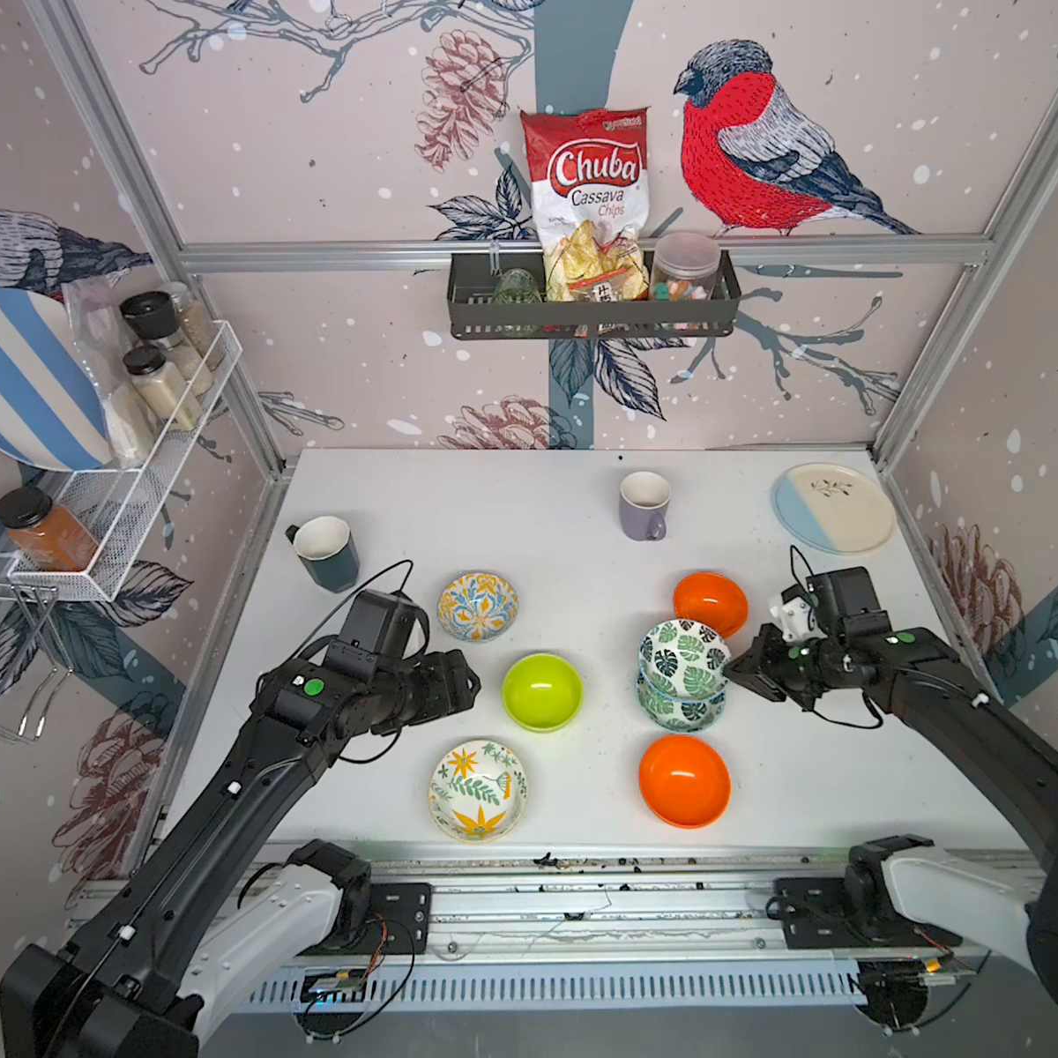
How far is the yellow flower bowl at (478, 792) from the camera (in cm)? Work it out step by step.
Actual size ≈ 12.1 cm
Edge pixels: (434, 770), (521, 813)
Size in pixels = √((521 - 434)² + (813 - 770)²) = 97 px
Focal length ≈ 640 px
Distance = focal length × actual size / size in pixels = 640 × 12.1 / 97 = 79.8 cm
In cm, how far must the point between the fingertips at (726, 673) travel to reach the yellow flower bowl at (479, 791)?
35.5
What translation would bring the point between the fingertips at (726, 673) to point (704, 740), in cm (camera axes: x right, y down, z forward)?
-2.2, 9.6, 2.3
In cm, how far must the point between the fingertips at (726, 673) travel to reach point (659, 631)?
10.2
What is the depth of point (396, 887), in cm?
76.2
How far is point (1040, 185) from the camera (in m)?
0.86
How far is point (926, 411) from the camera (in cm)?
115.3
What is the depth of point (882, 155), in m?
0.88
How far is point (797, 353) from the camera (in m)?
1.15
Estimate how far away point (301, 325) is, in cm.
107.9
